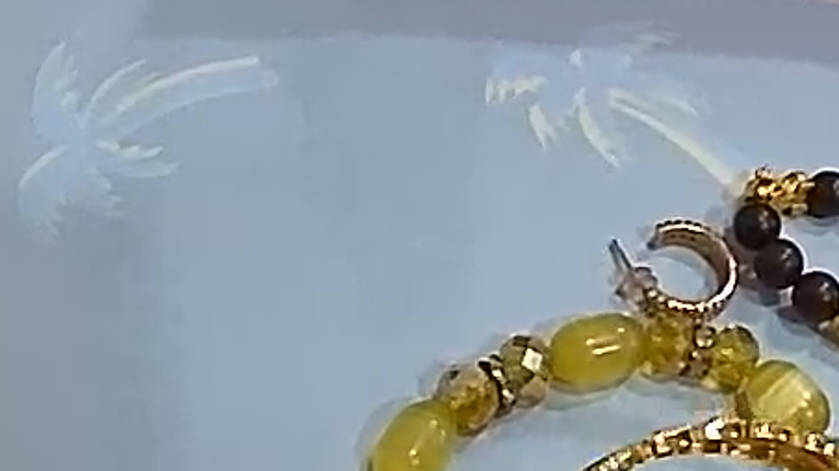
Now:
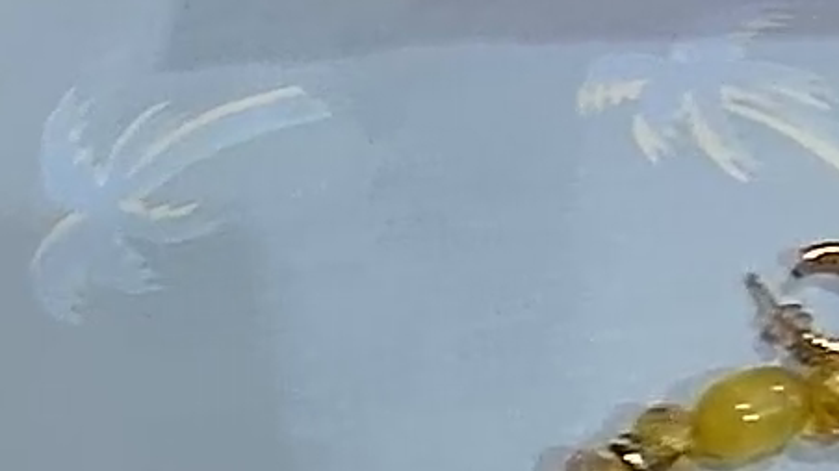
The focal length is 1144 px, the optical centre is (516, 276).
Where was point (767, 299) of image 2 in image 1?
[623, 262]
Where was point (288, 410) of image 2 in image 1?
[222, 319]
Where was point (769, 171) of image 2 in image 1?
[640, 160]
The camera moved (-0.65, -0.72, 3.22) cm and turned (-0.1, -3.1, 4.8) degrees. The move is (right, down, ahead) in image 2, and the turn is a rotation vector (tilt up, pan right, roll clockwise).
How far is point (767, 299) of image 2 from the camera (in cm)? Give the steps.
In image 1: (623, 262)
Lens distortion: small
With the camera's turn undone = (623, 262) rotated by (0.1, 3.1, -4.8) degrees = (684, 248)
Shift in x = 684 - 767 = -83 px
Pixels from centre = 684 - 516 = 168 px
Depth = (focal length · move right - pixels from centre · move ahead) / shift = (1144 · (-0.65) - 168 · 3.22) / (-83) = (-743.6 - 540.96) / (-83) = -1284.56 / (-83) = 15.5 cm
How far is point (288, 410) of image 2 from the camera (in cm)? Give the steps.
In image 1: (222, 319)
Lens distortion: small
With the camera's turn undone = (222, 319) rotated by (0.1, 3.1, -4.8) degrees = (292, 338)
Shift in y = 338 - 410 = -72 px
Pixels from centre = 338 - 276 = 62 px
Depth = (focal length · move down - pixels from centre · move ahead) / shift = (1144 · (-0.72) - 62 · 3.22) / (-72) = (-823.68 - 199.64) / (-72) = -1023.32 / (-72) = 14.2 cm
